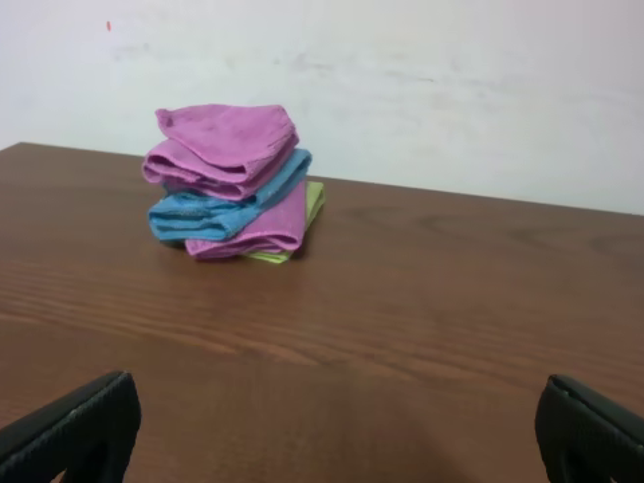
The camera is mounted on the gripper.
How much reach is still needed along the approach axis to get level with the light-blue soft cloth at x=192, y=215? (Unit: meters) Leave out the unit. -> 0.304
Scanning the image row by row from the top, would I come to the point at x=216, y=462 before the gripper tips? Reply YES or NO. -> NO
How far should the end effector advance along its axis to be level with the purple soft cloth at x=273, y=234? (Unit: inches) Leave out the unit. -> 11.8
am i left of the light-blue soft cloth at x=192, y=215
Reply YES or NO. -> NO
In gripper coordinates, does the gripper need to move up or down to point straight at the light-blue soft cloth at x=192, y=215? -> down
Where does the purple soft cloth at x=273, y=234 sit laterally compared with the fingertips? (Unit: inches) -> left 2.2
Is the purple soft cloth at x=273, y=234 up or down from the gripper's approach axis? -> down
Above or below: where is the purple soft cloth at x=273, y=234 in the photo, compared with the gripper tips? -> above
